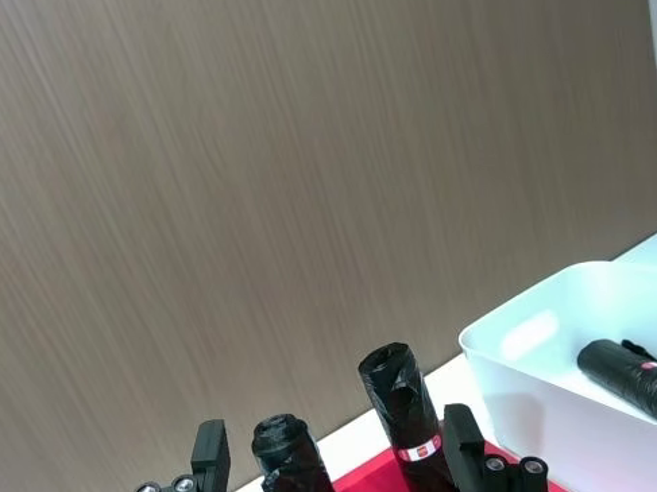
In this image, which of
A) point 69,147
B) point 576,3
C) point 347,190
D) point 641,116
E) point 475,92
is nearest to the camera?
point 69,147

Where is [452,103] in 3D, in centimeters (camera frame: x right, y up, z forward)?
(14.6, 16.9, 63.6)

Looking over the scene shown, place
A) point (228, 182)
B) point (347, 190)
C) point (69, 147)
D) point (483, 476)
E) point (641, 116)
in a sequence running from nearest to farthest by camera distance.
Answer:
point (483, 476), point (69, 147), point (228, 182), point (347, 190), point (641, 116)

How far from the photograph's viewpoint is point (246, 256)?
543 millimetres

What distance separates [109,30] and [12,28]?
3.00 inches

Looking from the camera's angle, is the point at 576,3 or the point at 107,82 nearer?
the point at 107,82

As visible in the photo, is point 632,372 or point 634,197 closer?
point 632,372

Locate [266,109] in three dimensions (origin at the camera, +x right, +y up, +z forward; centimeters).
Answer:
(-6.3, 13.7, 53.6)

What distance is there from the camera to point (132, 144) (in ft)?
1.581

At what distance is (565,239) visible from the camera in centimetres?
74.9

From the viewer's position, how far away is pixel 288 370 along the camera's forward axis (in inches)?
22.80

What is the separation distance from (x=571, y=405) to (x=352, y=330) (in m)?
0.275

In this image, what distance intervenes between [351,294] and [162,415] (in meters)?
0.238

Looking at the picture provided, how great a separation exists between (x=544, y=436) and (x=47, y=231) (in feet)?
1.485

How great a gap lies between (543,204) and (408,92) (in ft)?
0.846

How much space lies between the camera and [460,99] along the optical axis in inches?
25.24

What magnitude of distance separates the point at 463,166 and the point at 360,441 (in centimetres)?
34.6

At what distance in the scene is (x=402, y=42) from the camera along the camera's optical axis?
597mm

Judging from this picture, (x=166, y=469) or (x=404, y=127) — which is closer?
(x=166, y=469)

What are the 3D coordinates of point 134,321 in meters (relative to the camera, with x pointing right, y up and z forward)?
(-0.185, -0.072, 0.499)

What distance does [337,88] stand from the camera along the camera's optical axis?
1.865 ft

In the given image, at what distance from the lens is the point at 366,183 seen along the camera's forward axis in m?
0.597

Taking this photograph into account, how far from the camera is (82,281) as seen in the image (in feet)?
1.556
